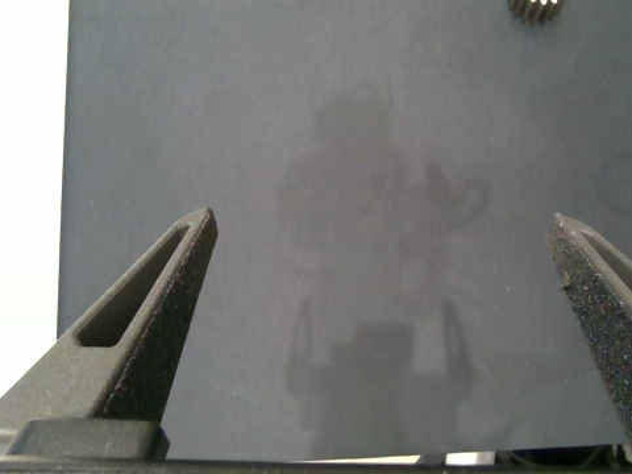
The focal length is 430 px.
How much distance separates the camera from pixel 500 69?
337mm

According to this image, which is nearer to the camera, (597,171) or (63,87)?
(597,171)

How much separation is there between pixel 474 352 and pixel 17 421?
29.3 centimetres

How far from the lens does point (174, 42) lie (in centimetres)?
37.8

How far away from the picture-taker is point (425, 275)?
0.32 meters

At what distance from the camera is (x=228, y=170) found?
0.35 metres

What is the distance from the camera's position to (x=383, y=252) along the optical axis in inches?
12.81

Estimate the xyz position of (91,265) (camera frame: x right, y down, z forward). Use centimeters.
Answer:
(-17.9, 2.3, 35.4)

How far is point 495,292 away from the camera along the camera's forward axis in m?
0.31

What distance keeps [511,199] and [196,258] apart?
0.28 meters

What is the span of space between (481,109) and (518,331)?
175 millimetres

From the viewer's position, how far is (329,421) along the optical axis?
31.1 cm

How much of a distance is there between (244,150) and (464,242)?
0.623ft

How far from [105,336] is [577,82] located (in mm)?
376

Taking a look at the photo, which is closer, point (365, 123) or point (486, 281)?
point (486, 281)

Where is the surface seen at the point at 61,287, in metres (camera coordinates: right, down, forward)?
(-0.203, 0.041, 0.354)

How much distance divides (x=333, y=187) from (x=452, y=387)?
17.5cm

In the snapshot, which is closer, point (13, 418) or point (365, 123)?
point (13, 418)

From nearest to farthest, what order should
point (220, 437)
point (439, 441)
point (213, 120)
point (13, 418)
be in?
point (13, 418)
point (439, 441)
point (220, 437)
point (213, 120)

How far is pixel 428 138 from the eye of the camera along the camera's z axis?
33.5cm

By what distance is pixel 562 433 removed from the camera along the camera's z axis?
286mm

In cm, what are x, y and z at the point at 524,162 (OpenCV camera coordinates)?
(16.3, -5.8, 32.2)

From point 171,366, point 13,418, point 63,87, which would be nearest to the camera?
point 13,418
